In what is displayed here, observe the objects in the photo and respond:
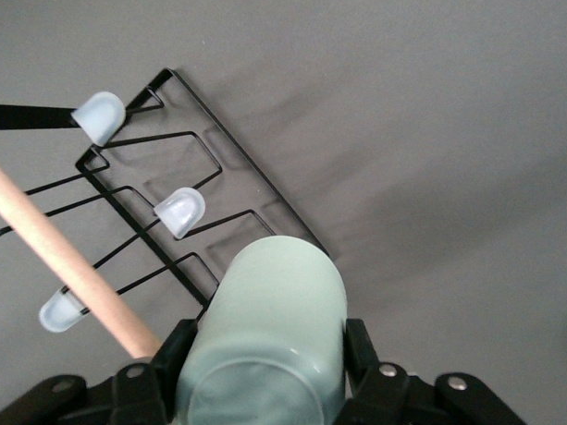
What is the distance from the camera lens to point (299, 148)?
1.057ft

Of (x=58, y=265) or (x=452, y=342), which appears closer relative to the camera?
(x=58, y=265)

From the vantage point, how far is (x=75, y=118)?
0.17 m

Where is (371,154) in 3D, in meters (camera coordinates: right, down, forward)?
(0.078, -0.051, 0.318)

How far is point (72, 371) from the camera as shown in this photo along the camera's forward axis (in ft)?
1.32

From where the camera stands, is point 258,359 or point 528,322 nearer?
point 258,359

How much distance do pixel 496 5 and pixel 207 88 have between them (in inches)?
9.67

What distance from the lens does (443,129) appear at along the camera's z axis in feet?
1.01

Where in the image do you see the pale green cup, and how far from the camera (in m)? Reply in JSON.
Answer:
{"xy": [267, 346], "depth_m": 0.111}

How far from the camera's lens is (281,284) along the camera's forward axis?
145 millimetres

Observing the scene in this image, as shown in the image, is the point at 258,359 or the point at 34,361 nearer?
the point at 258,359

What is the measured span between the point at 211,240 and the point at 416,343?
0.23 m

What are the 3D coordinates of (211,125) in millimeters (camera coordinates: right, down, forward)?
(-65, -79, 325)

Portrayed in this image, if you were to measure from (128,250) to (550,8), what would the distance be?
42.6 centimetres

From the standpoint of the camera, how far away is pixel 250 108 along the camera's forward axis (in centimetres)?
31.8

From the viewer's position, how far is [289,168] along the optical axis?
0.33 meters

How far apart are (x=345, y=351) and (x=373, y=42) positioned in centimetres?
25.6

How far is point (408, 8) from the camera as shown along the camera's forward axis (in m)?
0.29
